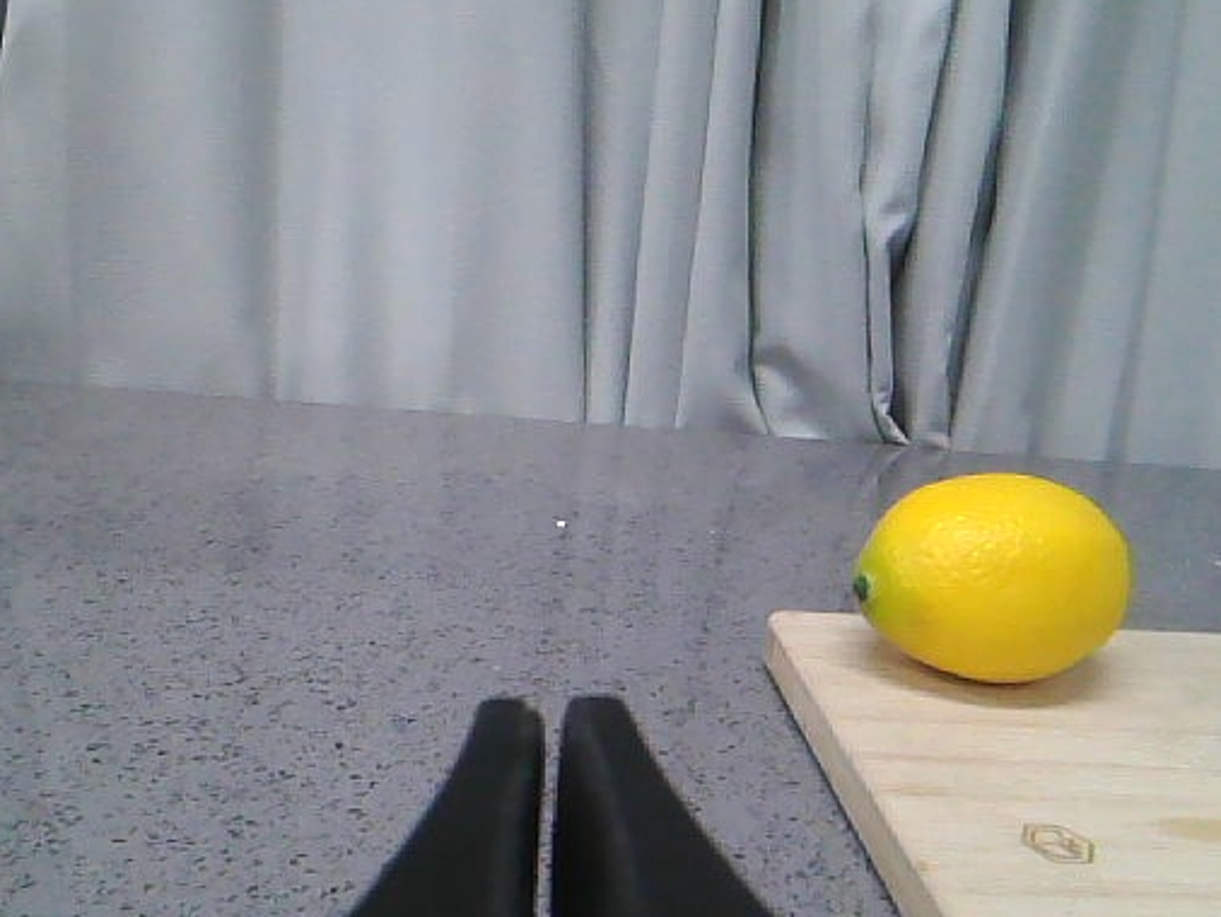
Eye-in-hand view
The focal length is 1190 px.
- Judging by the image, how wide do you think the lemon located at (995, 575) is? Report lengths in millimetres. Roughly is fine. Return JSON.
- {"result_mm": 83}
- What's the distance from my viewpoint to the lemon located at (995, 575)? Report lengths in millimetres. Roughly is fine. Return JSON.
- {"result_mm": 356}
